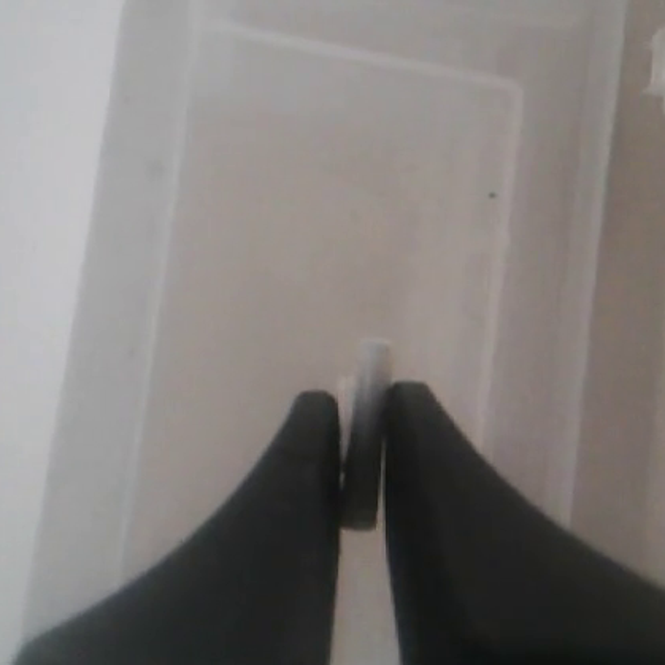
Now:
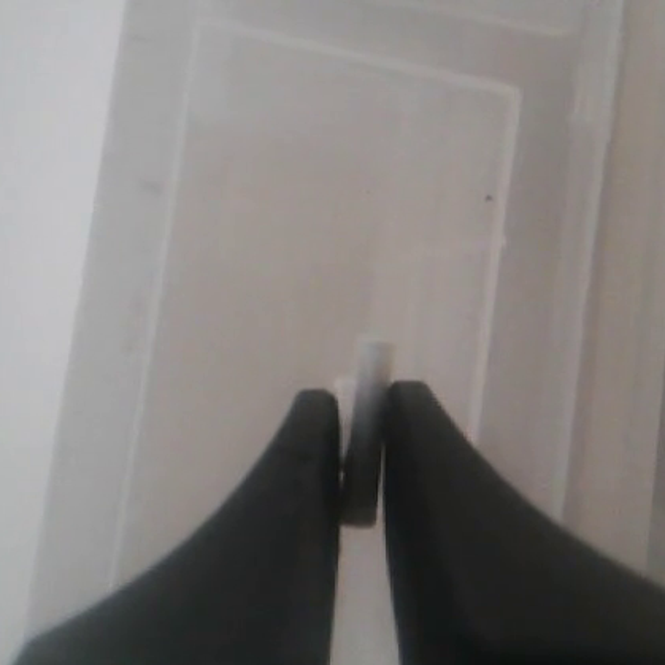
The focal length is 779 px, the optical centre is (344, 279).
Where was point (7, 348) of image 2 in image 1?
[4, 355]
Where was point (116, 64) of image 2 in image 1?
[130, 35]
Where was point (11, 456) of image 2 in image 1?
[8, 479]
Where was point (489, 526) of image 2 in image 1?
on the gripper
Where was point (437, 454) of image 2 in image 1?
on the gripper
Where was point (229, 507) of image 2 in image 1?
on the gripper
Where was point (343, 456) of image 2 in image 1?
on the gripper
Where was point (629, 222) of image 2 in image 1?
out of view
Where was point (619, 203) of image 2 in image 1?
out of view
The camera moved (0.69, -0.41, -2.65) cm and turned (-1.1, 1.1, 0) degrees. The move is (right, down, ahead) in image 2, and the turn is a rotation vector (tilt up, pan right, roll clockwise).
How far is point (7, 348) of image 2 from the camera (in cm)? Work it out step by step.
Same point in image 1: (4, 355)
Lens distortion: small
Without the rotation = (4, 355) rotated by (1.1, -1.1, 0) degrees = (-13, 341)
Disparity in x = -13 - 7 = -20 px
Pixels from centre = -13 - 344 = -357 px
Depth = (focal length * move right - pixels from centre * move ahead) / disparity = (779 * 0.69 - (-357) * (-2.65)) / (-20) = (537.51 - 946.05) / (-20) = -408.54 / (-20) = 20.4 cm
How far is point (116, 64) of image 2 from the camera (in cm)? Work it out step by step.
Same point in image 1: (130, 35)
Lens distortion: small
Without the rotation = (130, 35) rotated by (1.1, -1.1, 0) degrees = (112, 17)
Disparity in y = 17 - 64 = -47 px
Pixels from centre = 17 - 279 = -262 px
Depth = (focal length * move down - pixels from centre * move ahead) / disparity = (779 * (-0.41) - (-262) * (-2.65)) / (-47) = (-319.39 - 694.3) / (-47) = -1013.69 / (-47) = 21.6 cm
